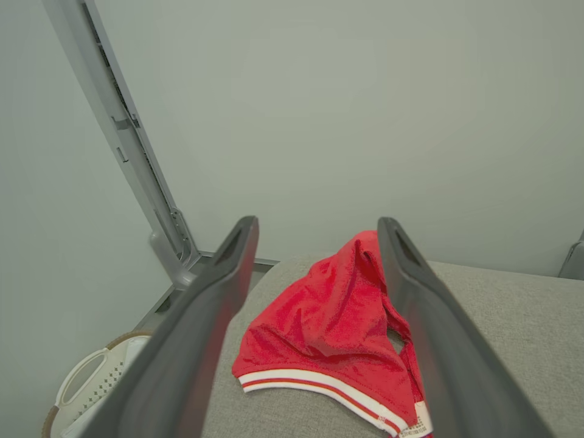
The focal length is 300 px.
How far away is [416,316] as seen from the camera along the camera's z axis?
7.4 centimetres

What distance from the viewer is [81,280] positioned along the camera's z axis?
1.954 feet

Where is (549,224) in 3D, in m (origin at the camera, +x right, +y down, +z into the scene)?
(0.495, 0.011, 0.530)

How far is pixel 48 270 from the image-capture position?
1.761 ft

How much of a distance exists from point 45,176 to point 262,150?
1.294 ft

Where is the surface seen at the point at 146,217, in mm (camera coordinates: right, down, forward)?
(-352, -4, 738)

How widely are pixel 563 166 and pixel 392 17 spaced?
0.384 meters

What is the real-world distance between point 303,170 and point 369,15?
0.311m

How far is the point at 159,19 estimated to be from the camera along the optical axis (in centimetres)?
55.3

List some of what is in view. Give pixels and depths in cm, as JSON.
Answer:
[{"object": "white slotted basket", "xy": [95, 383], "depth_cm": 59.7}, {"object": "garment", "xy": [328, 334], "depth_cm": 25.4}]

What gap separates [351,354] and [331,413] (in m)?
0.053

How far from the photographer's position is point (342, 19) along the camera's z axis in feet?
1.500

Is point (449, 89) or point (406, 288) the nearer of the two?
point (406, 288)

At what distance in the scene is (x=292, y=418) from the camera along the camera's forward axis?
258 millimetres

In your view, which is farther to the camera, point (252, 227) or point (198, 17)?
point (198, 17)

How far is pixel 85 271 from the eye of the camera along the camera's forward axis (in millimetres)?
603

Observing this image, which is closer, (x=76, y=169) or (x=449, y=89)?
(x=449, y=89)

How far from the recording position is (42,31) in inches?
19.19
